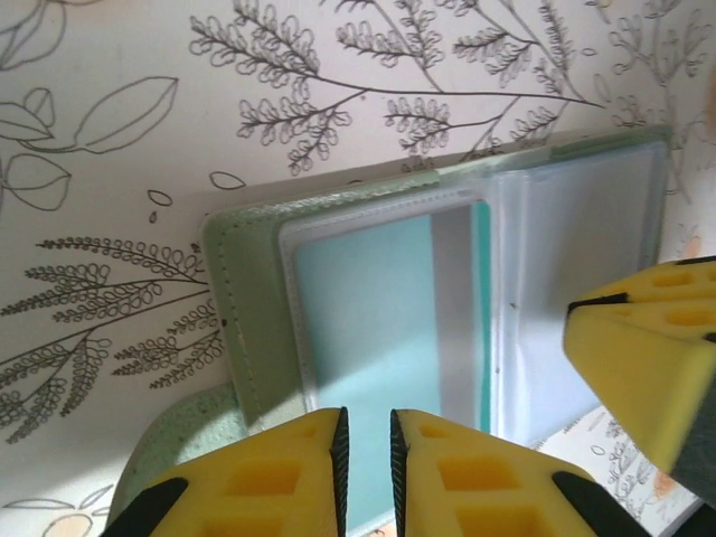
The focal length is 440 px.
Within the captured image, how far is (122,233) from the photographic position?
0.082 meters

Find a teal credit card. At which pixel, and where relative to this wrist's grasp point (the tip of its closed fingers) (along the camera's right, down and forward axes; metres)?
[369, 324], offset (0.000, -0.020, 0.016)

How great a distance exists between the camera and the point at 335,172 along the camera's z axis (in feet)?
0.327

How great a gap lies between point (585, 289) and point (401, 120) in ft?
0.300

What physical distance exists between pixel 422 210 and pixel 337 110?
0.032m

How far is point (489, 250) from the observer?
0.122 metres

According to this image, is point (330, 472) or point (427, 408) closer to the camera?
point (330, 472)

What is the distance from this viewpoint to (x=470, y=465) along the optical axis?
71 millimetres

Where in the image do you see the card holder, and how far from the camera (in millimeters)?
[237, 337], 98 millimeters

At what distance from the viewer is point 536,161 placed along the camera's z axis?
0.128 metres

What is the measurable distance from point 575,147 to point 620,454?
0.522 feet

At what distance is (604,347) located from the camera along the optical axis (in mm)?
111

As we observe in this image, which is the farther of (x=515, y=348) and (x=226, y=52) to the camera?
(x=515, y=348)

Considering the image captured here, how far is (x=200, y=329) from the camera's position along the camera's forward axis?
0.309 ft

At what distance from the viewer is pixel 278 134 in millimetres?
91

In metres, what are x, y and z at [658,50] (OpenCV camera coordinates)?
(0.098, -0.072, 0.142)

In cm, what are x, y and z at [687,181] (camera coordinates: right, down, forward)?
(13.1, -3.5, 17.3)

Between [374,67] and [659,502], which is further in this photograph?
[659,502]

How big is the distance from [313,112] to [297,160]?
0.036 ft
